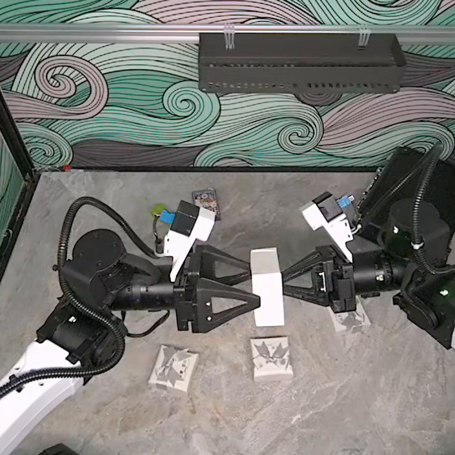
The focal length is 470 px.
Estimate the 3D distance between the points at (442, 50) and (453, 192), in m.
0.39
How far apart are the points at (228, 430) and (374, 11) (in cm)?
85.3
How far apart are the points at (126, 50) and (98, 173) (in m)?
0.34
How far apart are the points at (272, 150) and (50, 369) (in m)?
0.86
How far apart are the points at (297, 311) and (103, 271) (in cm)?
56.3
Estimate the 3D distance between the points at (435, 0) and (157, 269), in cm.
78.3
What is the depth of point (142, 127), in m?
1.20
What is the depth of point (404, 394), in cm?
86.7
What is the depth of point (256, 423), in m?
0.83
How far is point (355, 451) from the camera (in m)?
0.80
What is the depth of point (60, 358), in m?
0.51
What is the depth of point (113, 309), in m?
0.55
